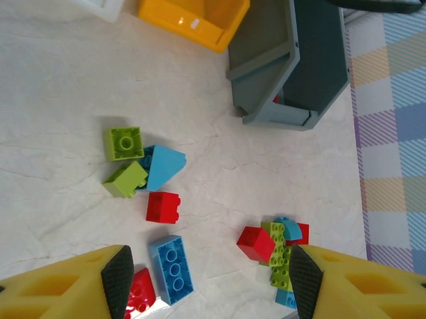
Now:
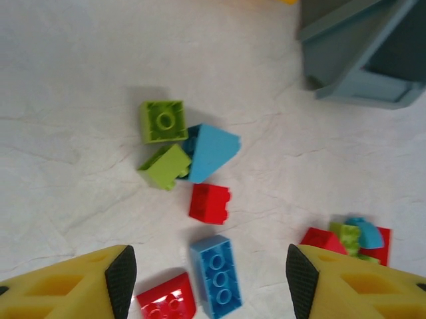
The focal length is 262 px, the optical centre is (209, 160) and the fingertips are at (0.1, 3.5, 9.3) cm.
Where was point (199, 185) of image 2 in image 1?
[154, 193]
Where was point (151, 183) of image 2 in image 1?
[114, 193]
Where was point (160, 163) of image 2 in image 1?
[123, 176]
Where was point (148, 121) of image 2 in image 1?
[112, 143]
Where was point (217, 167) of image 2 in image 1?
[168, 179]
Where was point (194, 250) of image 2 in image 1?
[152, 248]
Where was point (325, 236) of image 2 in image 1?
[257, 232]
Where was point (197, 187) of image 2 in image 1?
[152, 195]
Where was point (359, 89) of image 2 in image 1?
[274, 116]
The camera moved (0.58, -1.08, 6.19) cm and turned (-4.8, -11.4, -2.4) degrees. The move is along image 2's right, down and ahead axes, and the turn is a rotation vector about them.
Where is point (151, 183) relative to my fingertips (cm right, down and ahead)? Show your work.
In image 1: (114, 193)
Lens distortion: small
Corrected for the turn = (114, 193) rotated by (4.8, 11.4, 2.4) degrees = (169, 167)
Disparity in x = 169 - 151 = 18 px
Pixels from centre = 169 - 209 = -40 px
Depth = (focal length * move right - pixels from centre * move ahead) / disparity = (262 * 0.58 - (-40) * 6.19) / 18 = (151.96 - (-247.6)) / 18 = 399.56 / 18 = 22.2 cm
Right of the camera = (x - centre x) * depth / focal length = (151 - 209) * 22.2 / 262 = -4.9 cm
Down from the camera = (y - centre y) * depth / focal length = (183 - 160) * 22.2 / 262 = 1.9 cm
Offset = (right, down, depth) - fingertips = (-4.9, 1.9, 22.2) - (0.1, 3.5, 9.3) = (-5.0, -1.6, 12.9) cm
Would closing now pinch that exact spot? no
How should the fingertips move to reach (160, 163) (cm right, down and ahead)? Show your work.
In image 1: (123, 176)
Lens distortion: small
Corrected for the turn = (123, 176) rotated by (4.8, 11.4, 2.4) degrees = (178, 151)
Disparity in x = 178 - 160 = 18 px
Pixels from centre = 178 - 209 = -31 px
Depth = (focal length * move right - pixels from centre * move ahead) / disparity = (262 * 0.58 - (-31) * 6.19) / 18 = (151.96 - (-191.89)) / 18 = 343.85 / 18 = 19.1 cm
Right of the camera = (x - centre x) * depth / focal length = (160 - 209) * 19.1 / 262 = -3.6 cm
Down from the camera = (y - centre y) * depth / focal length = (163 - 160) * 19.1 / 262 = 0.2 cm
Offset = (right, down, depth) - fingertips = (-3.6, 0.2, 19.1) - (0.1, 3.5, 9.3) = (-3.7, -3.3, 9.8) cm
Would closing now pinch that exact spot? no
